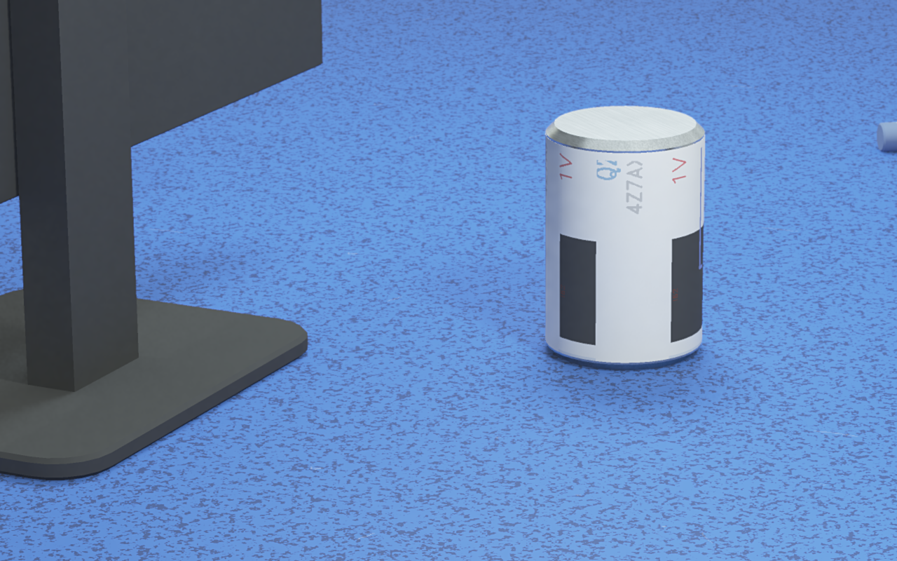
The depth of the can near (624, 237) is five feet.
Relative to the camera, the spot at (567, 308) sits at a depth of five feet.
Measured point to point, the can near (624, 237) and the spot at (43, 472) are one foot apart.
The distance between the lens and the spot at (43, 472) is five feet.
The estimated depth of the spot at (48, 153) from the camera is five feet.
From the camera's viewpoint, the farther of the spot at (391, 54) and the spot at (52, 360) is the spot at (391, 54).
The 3D distance between the spot at (391, 54) and the spot at (567, 308) comes to two feet.
The estimated depth of the spot at (618, 492) from the camera is five feet.
